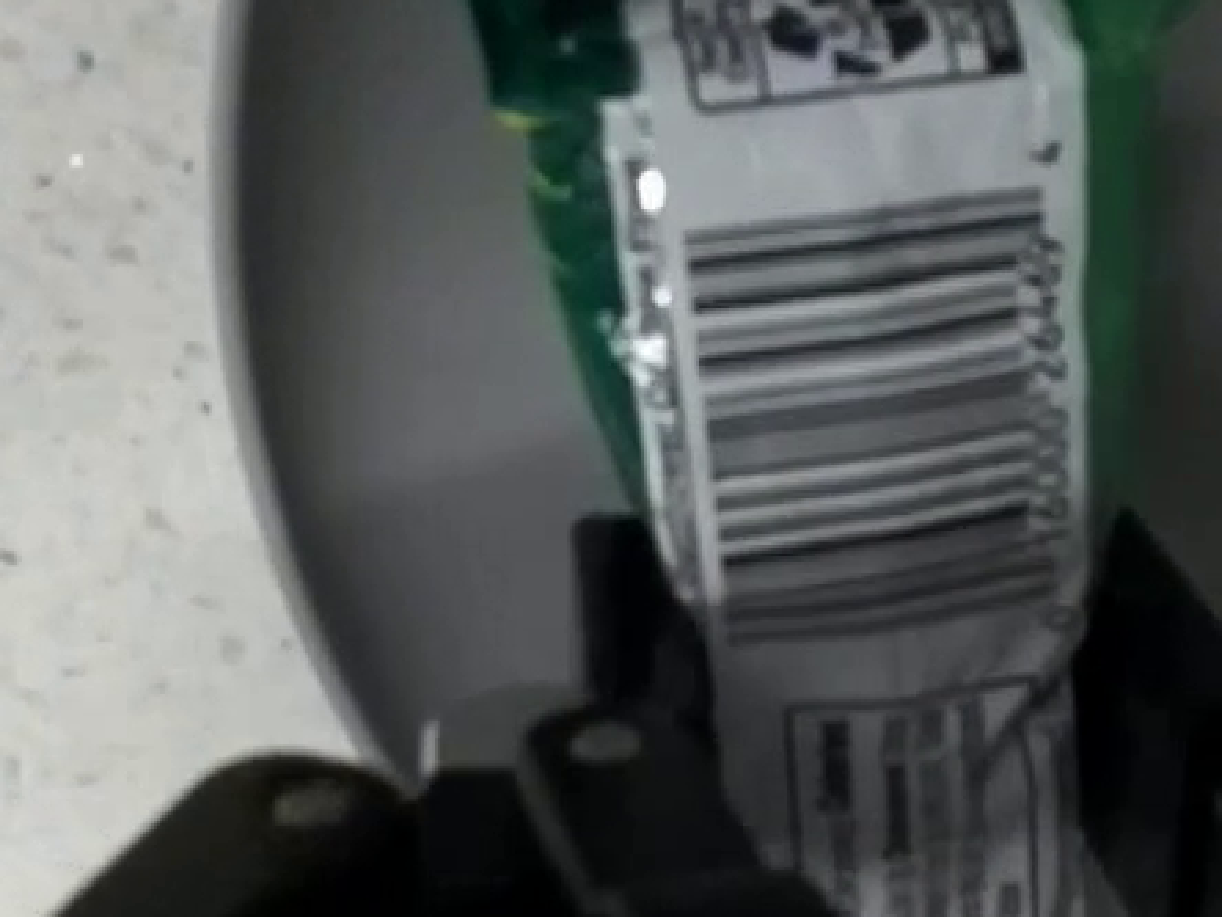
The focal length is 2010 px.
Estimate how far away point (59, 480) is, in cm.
19.7
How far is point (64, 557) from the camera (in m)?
0.202
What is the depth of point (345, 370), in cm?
17.7
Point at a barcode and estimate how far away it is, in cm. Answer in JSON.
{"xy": [876, 406], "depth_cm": 14.4}
